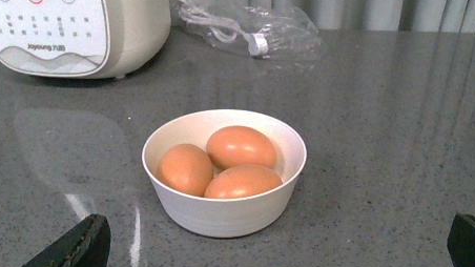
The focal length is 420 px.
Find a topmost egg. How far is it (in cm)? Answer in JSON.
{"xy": [234, 145], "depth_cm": 32.8}
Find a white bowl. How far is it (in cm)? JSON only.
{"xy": [247, 216], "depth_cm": 27.2}
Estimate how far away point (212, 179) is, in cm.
30.8
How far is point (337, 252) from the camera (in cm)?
28.1
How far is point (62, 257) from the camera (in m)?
0.081
